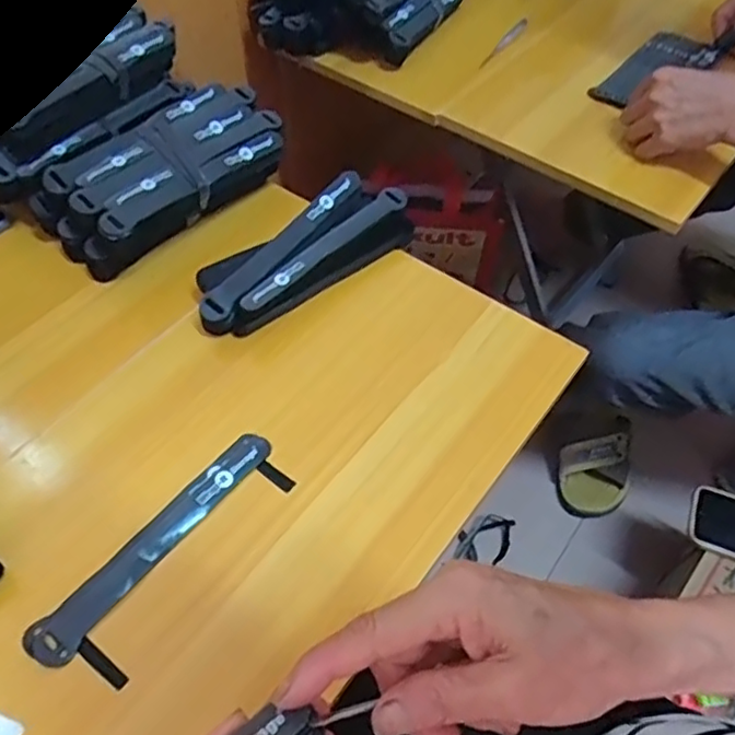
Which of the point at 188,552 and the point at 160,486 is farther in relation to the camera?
the point at 160,486

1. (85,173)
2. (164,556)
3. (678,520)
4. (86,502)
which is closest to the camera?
(164,556)

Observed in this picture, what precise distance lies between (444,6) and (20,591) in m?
0.813

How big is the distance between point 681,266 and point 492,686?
113.6 cm

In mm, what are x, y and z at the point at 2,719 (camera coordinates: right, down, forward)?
(-217, 209, 385)

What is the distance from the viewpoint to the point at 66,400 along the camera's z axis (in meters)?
0.729

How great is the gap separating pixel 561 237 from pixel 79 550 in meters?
1.032

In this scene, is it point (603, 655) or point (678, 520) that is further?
point (678, 520)

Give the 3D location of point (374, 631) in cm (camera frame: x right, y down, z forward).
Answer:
(0.3, 10.0, 24.5)

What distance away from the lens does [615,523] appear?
98.0 centimetres

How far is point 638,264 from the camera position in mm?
1234

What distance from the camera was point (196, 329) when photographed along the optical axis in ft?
1.827

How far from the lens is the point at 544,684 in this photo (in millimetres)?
236

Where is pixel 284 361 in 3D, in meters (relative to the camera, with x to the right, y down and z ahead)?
(-0.069, -0.005, 0.541)

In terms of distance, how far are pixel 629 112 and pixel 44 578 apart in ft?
2.289

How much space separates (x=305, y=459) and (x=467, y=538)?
55.1 cm

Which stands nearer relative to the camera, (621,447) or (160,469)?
(160,469)

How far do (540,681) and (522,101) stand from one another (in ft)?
3.006

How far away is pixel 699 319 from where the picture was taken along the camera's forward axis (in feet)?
2.367

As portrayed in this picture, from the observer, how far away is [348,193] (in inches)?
23.62

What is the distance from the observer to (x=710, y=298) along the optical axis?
4.122 feet

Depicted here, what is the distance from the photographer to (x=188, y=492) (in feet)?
1.532

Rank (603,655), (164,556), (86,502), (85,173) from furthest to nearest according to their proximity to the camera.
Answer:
(85,173)
(86,502)
(164,556)
(603,655)
